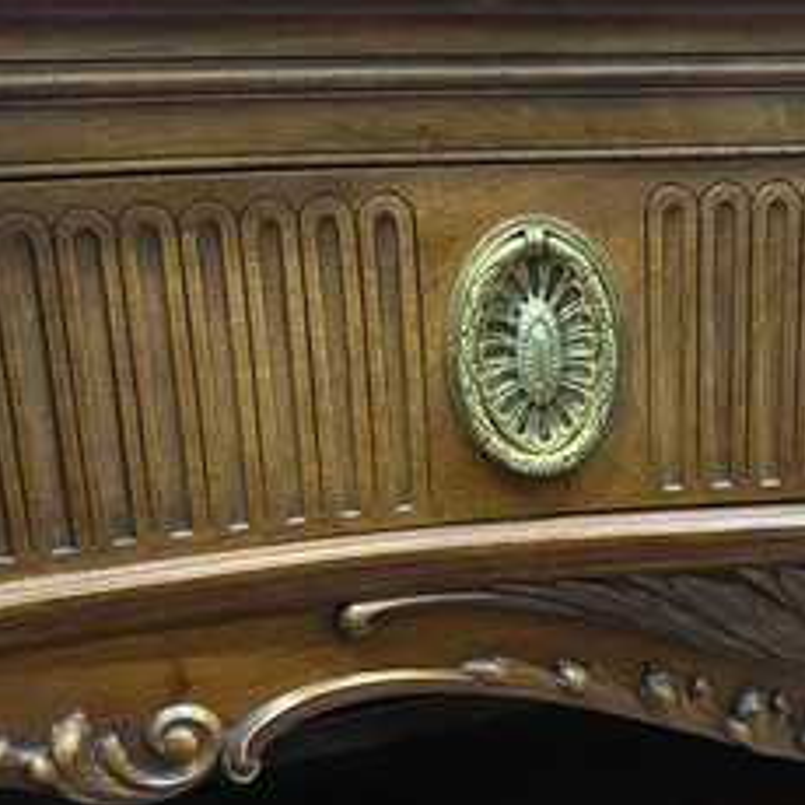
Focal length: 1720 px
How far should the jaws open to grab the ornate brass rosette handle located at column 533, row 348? approx. 6.5 cm
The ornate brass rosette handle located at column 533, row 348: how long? approx. 9.9 cm
